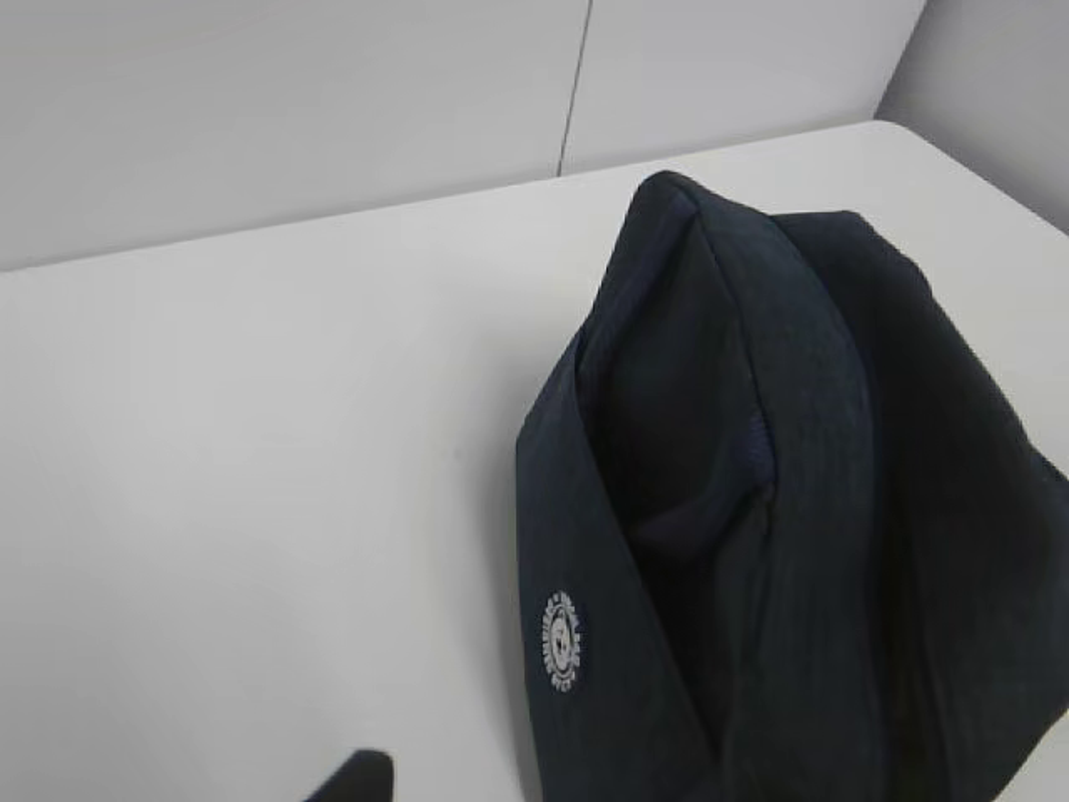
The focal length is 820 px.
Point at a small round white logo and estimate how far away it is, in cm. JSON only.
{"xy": [562, 642], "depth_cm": 30.9}
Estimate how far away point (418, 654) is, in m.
0.36
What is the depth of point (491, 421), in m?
0.46
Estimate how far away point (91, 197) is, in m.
0.49
